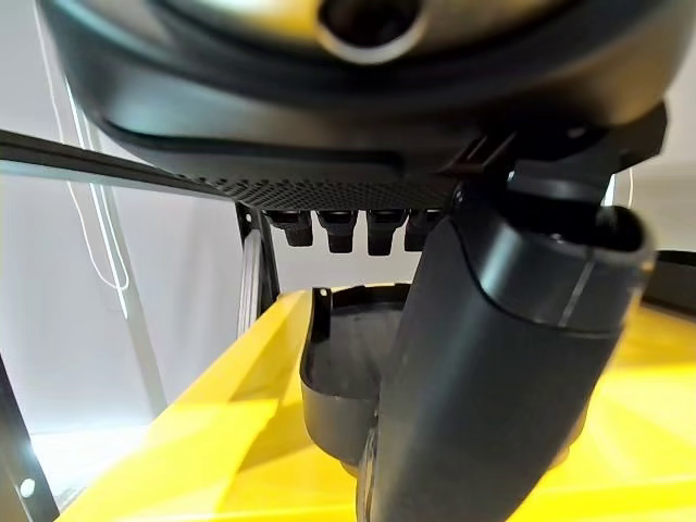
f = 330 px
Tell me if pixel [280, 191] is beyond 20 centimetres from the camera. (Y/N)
N

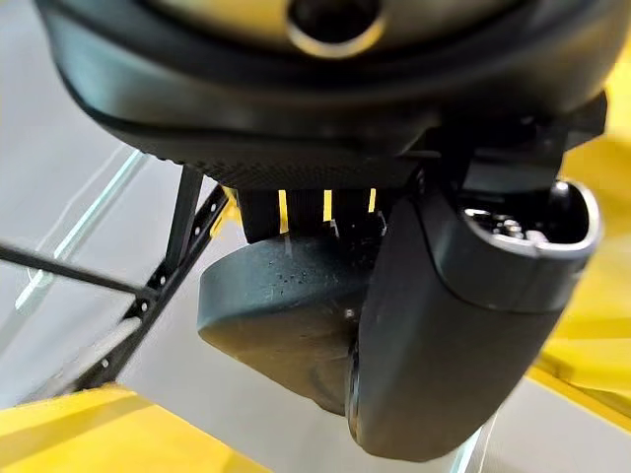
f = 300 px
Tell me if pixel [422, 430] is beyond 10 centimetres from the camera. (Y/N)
N

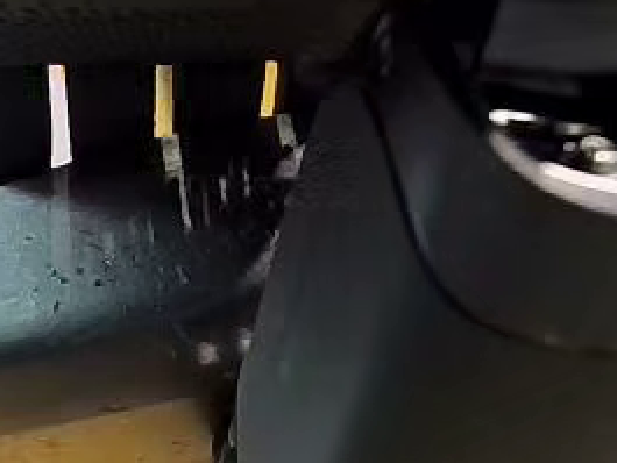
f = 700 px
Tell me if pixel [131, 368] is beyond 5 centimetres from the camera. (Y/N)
Y

